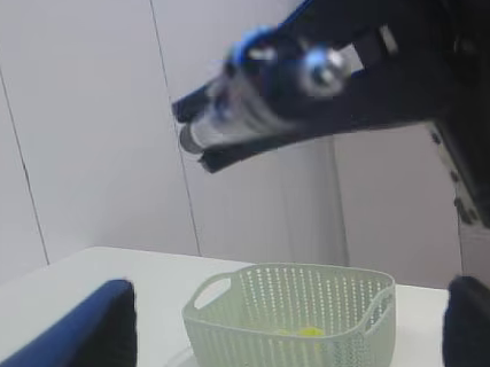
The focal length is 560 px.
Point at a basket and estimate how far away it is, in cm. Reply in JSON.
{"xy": [295, 366], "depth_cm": 51.2}
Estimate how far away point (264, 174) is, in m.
1.647
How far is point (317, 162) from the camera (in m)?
1.879
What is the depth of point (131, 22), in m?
1.267
